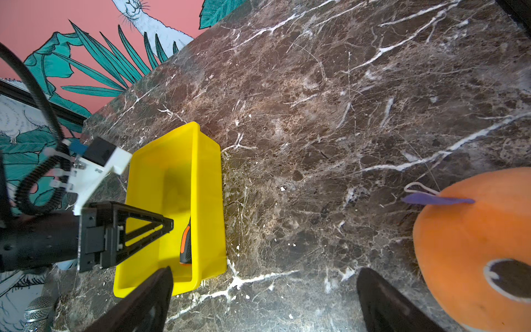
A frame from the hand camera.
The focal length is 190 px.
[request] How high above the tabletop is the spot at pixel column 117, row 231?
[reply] 5.5 inches
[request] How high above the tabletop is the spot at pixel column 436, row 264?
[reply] 2.6 inches
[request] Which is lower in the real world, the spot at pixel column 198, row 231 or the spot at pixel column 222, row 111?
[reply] the spot at pixel column 222, row 111
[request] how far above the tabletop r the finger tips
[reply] 7.0 inches
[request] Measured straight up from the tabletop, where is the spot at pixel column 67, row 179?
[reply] 7.2 inches
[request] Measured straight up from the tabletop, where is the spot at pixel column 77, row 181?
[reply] 6.9 inches
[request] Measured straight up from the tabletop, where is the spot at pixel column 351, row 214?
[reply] 0.0 inches
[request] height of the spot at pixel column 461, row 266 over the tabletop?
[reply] 2.9 inches
